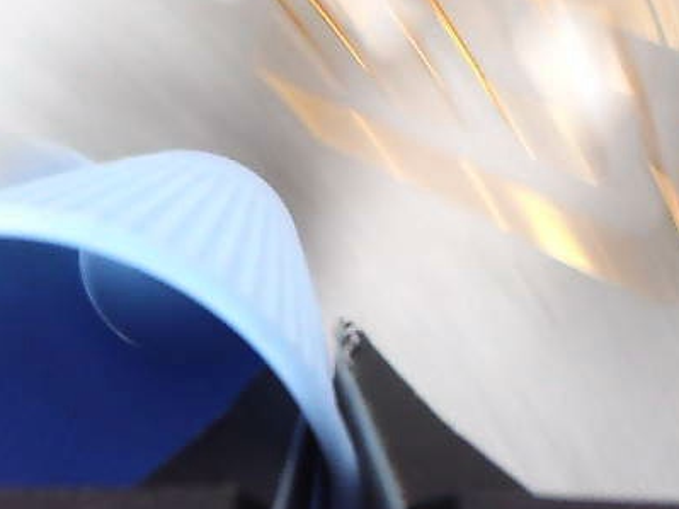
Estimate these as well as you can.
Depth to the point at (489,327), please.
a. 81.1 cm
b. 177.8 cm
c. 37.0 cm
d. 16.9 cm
c
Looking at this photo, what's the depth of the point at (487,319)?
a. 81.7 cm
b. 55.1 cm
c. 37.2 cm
c
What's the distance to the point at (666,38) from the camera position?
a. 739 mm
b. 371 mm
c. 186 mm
b
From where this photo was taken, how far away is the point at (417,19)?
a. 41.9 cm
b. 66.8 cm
a
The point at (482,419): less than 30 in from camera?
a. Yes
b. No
a
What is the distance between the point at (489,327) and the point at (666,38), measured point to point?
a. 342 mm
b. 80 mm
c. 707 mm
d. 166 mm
d
